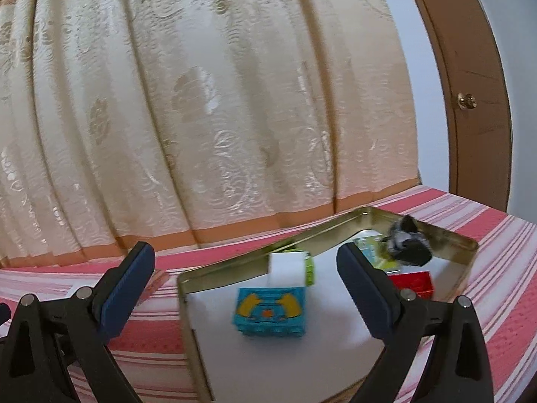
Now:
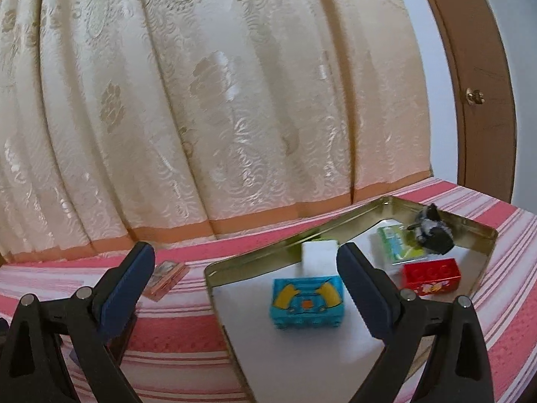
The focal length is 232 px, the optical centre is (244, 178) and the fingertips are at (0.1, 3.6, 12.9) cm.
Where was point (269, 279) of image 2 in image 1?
[235, 288]
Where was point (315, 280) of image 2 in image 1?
[277, 290]
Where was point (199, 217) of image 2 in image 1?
[182, 227]
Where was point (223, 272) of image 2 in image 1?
[196, 280]
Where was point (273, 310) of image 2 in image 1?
[237, 317]
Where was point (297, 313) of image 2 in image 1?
[258, 321]
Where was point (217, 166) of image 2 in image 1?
[198, 178]
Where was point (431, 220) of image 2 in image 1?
[406, 232]
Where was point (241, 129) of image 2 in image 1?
[219, 142]
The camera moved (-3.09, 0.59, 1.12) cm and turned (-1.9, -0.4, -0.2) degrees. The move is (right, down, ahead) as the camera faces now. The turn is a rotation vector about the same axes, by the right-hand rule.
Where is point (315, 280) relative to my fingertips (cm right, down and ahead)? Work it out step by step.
In image 1: (277, 290)
Lens distortion: too large to triangulate
Depth by eye ≈ 18.3 cm
Right of the camera ≈ 6.2 cm
Down from the camera ≈ 9.0 cm
Offset = (right, down, depth) − fingertips = (6.2, 9.0, 18.3) − (0.1, 3.6, 12.9) = (6.1, 5.4, 5.4) cm
Would the fingertips close on that exact spot? no
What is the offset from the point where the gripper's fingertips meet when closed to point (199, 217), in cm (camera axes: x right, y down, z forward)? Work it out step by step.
In image 1: (182, 227)
Lens distortion: too large to triangulate
Depth by eye ≈ 38.2 cm
Right of the camera ≈ -7.6 cm
Down from the camera ≈ 6.6 cm
Offset = (right, down, depth) − fingertips = (-7.6, 6.6, 38.2) − (0.1, 3.6, 12.9) = (-7.7, 3.0, 25.3) cm
Would the fingertips close on that exact spot? no
